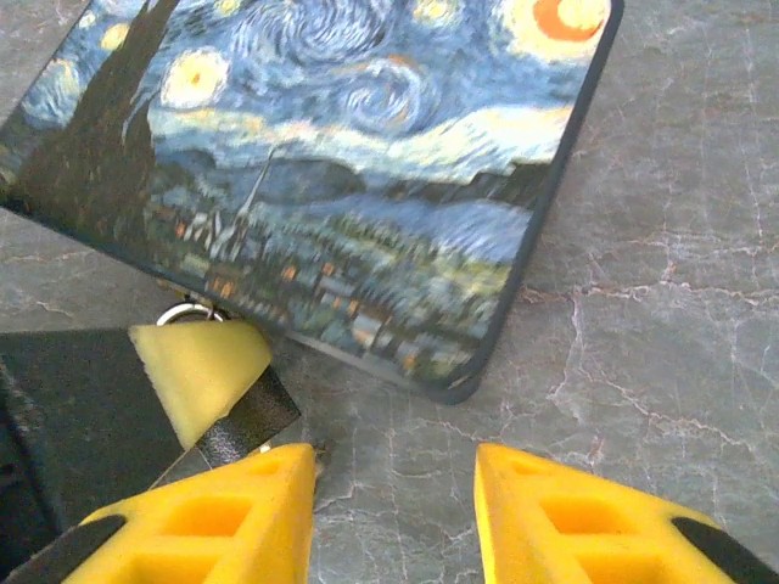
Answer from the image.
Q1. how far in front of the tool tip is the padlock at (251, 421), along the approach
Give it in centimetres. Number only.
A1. 5.1

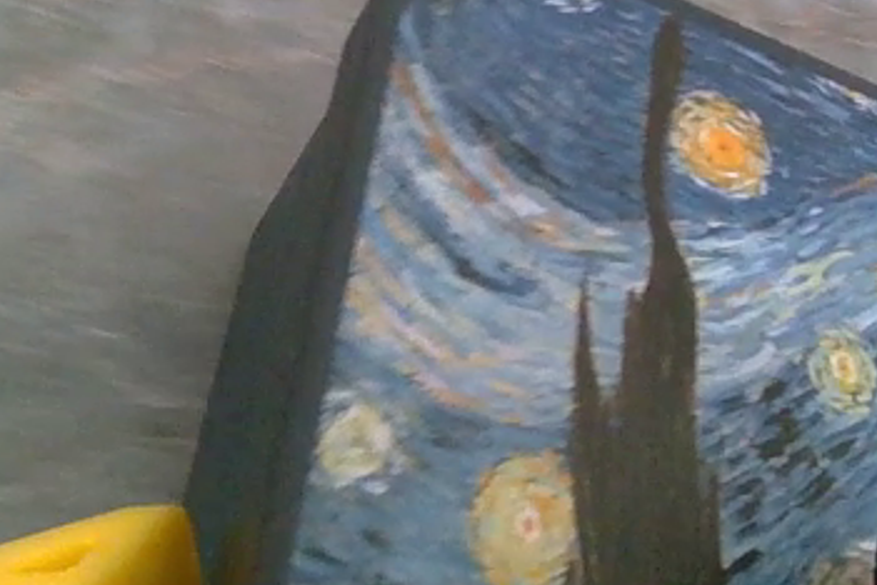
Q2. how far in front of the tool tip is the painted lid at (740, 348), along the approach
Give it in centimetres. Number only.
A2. 1.4

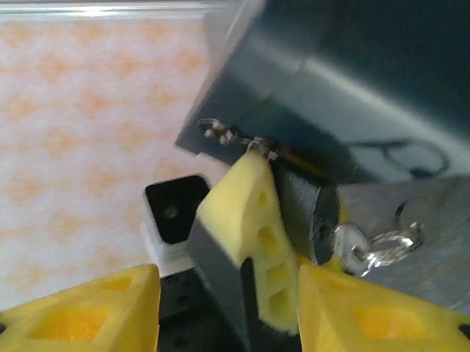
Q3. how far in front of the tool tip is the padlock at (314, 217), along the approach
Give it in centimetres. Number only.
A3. 3.2

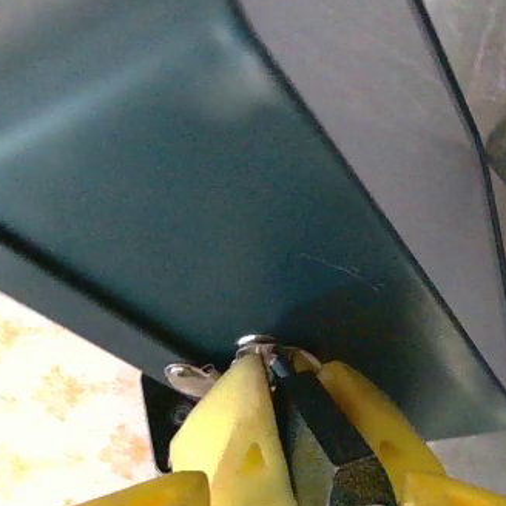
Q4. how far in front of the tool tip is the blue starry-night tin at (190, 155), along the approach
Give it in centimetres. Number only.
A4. 1.5

